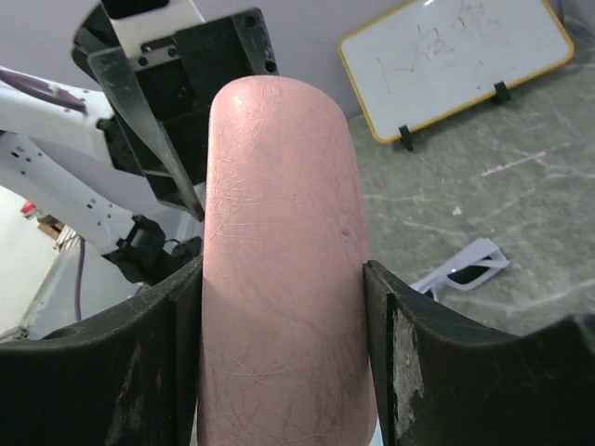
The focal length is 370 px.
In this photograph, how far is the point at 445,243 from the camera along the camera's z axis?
0.449m

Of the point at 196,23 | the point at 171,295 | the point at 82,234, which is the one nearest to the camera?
the point at 171,295

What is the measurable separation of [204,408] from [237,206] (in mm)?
67

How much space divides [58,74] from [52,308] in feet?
1.751

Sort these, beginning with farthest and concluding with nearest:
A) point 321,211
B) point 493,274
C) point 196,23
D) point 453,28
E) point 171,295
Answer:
point 453,28, point 493,274, point 196,23, point 321,211, point 171,295

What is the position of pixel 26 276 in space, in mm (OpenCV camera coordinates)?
(-1959, 395, 2547)

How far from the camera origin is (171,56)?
0.814 feet

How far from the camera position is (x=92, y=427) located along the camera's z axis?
0.064 m

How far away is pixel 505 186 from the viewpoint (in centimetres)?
45.9

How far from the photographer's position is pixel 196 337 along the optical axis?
12.3 cm

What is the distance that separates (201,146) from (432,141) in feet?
1.386

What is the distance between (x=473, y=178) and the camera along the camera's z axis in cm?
49.1

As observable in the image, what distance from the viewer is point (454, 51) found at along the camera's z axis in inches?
22.43

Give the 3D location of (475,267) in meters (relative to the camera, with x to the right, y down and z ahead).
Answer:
(0.188, 0.051, 0.400)

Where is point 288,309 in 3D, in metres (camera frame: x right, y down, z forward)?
(-0.005, 0.029, 0.118)

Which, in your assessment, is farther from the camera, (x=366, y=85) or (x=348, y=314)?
(x=366, y=85)

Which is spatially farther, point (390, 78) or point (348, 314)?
point (390, 78)

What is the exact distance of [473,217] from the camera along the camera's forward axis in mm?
453

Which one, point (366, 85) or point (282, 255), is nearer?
point (282, 255)

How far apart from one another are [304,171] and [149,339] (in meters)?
0.077

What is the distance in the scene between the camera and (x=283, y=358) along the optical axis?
114 millimetres

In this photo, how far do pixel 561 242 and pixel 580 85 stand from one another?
26.4 centimetres
